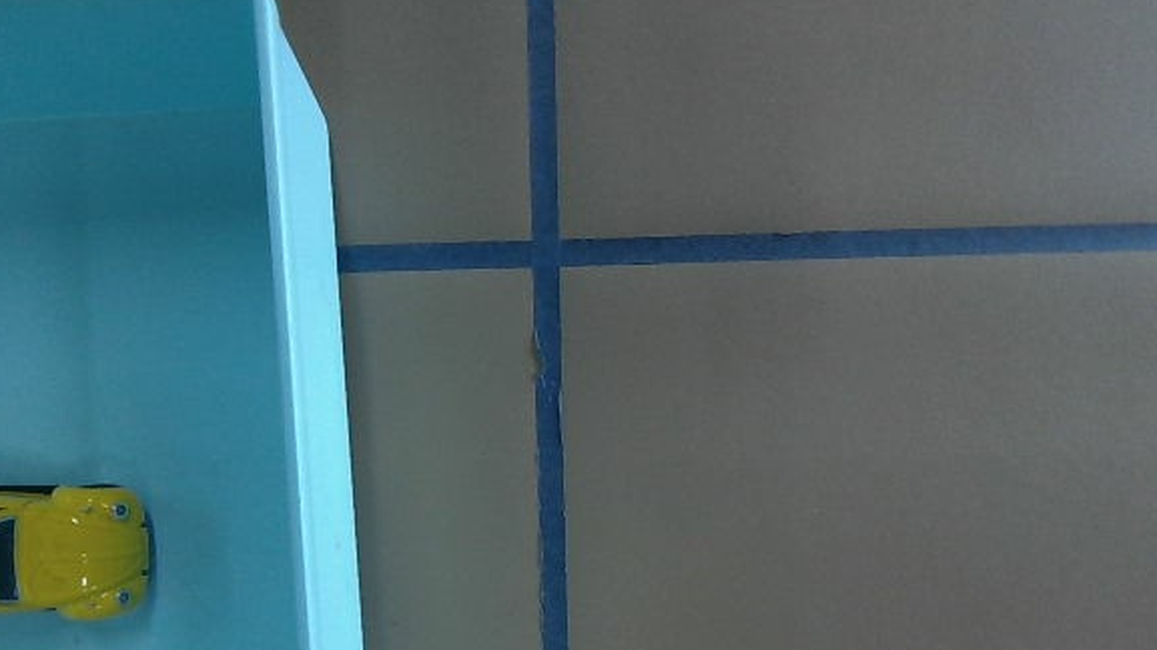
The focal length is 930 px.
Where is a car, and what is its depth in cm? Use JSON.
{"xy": [65, 550], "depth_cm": 32.5}
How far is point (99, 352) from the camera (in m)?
0.35
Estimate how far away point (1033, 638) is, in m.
0.36
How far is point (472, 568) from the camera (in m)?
0.36
